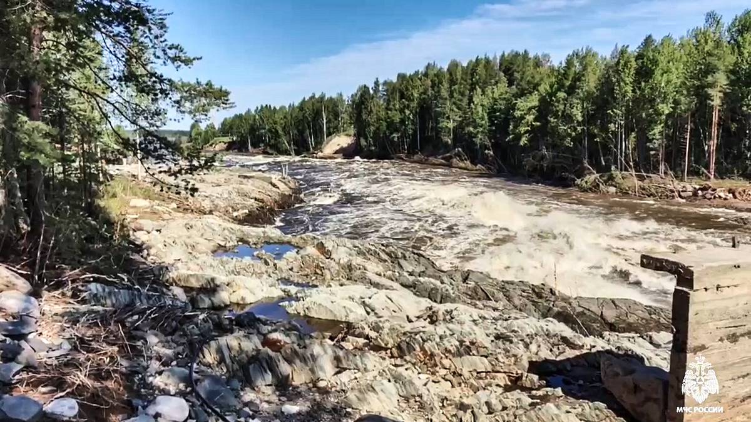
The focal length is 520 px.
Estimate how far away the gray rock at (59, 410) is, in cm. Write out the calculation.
Endpoints: (43, 408), (79, 408)
True size ≈ 27.5 cm
Apparent size = 79 - 43 = 36 px
Depth = focal length · true size / apparent size = 520 · 27.5 / 36 = 397.2 cm
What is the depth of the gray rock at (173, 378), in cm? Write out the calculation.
Endpoints: (152, 380), (189, 380)
True size ≈ 37.4 cm
Apparent size = 189 - 152 = 37 px
Depth = focal length · true size / apparent size = 520 · 37.4 / 37 = 525.6 cm
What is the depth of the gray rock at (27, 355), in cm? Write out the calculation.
Endpoints: (24, 341), (24, 366)
True size ≈ 21.9 cm
Apparent size = 366 - 341 = 25 px
Depth = focal length · true size / apparent size = 520 · 21.9 / 25 = 455.5 cm
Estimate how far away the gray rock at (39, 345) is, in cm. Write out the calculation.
Endpoints: (28, 336), (46, 351)
True size ≈ 23.0 cm
Apparent size = √((46 - 28)² + (351 - 336)²) = 23 px
Depth = focal length · true size / apparent size = 520 · 23.0 / 23 = 520.0 cm
